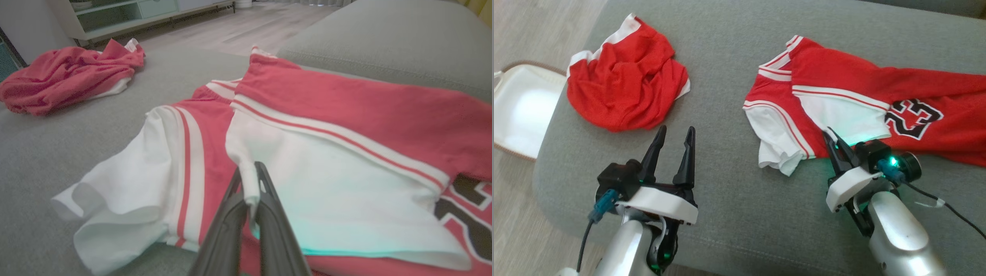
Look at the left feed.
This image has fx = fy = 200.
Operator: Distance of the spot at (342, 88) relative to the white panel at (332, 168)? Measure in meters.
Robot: Measured in 3D, the distance from the white panel at (332, 168) to the spot at (342, 88) is 0.080 meters.
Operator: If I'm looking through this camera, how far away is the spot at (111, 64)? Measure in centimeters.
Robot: Along the camera's viewing axis, the spot at (111, 64) is 28.6 centimeters out.
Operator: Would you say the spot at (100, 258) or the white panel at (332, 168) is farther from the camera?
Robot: Of the spot at (100, 258) and the white panel at (332, 168), the more remote from the camera is the white panel at (332, 168).
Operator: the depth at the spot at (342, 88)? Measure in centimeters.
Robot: Seen from the camera, the spot at (342, 88) lies at a depth of 16.9 centimeters.
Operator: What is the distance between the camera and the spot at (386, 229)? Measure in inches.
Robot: The spot at (386, 229) is at a depth of 3.7 inches.
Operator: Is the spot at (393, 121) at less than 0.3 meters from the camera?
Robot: Yes
